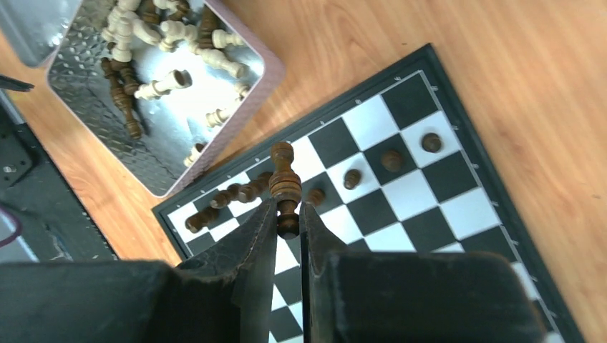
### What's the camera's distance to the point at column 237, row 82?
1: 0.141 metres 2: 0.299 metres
2: 0.299 metres

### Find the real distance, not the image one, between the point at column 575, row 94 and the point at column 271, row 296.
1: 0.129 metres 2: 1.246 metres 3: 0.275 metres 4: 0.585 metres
3: 0.275 metres

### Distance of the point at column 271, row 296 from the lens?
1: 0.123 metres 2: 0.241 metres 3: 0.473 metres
1: 0.123 metres

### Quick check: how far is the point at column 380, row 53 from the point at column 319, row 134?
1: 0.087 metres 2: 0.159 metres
1: 0.087 metres

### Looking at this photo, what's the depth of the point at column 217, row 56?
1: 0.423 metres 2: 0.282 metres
2: 0.282 metres

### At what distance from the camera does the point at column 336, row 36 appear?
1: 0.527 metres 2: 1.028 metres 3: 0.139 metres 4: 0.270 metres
4: 0.270 metres

